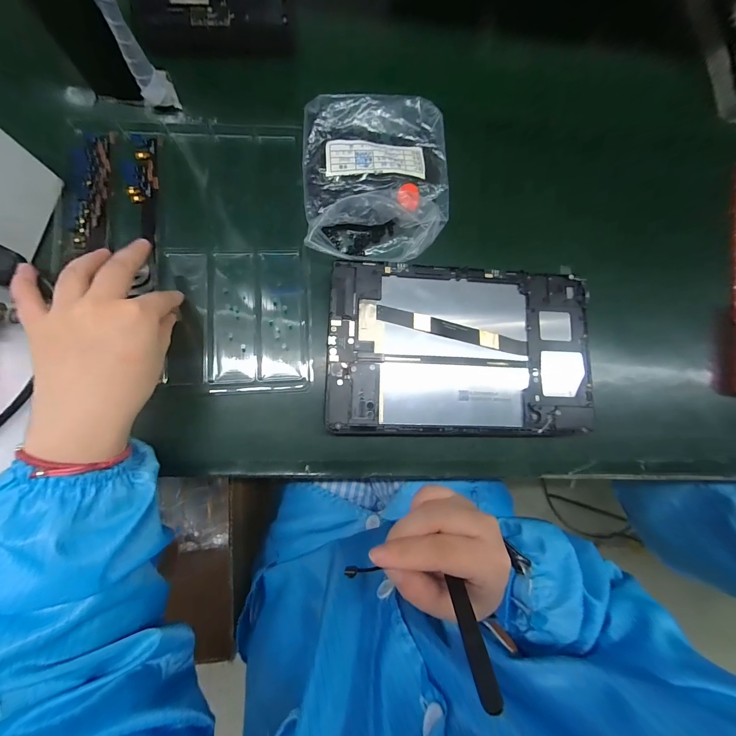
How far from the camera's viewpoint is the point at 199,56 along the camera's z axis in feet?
1.079

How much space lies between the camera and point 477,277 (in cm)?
29.5

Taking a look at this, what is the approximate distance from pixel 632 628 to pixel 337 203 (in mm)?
418

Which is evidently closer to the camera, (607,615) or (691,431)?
(607,615)

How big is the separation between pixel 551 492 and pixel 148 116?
50.63 inches

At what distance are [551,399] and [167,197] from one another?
1.324ft

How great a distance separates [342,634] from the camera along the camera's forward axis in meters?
0.257

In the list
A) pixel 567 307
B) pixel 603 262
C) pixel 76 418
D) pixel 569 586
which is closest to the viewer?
pixel 76 418

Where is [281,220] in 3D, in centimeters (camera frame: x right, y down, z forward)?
(-8.5, -14.4, 31.0)

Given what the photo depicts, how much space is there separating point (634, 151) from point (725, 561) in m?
0.673

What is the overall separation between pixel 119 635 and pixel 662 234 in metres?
0.657

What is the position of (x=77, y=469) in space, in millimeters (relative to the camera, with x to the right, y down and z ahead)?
(-170, 59, 186)

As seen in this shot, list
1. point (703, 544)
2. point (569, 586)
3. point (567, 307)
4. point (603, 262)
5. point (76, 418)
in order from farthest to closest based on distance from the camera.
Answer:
point (703, 544)
point (603, 262)
point (567, 307)
point (569, 586)
point (76, 418)

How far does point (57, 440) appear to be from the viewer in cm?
18.8

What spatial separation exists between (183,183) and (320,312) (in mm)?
181

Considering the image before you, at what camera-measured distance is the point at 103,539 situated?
191 mm

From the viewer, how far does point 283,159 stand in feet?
1.034

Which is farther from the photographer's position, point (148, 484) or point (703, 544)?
point (703, 544)

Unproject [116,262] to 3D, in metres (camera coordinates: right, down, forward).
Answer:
(-0.182, -0.076, 0.231)

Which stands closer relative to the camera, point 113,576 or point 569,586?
point 113,576

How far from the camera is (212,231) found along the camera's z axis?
30.1 cm

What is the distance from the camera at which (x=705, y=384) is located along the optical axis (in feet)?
1.090

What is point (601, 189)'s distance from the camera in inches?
18.07
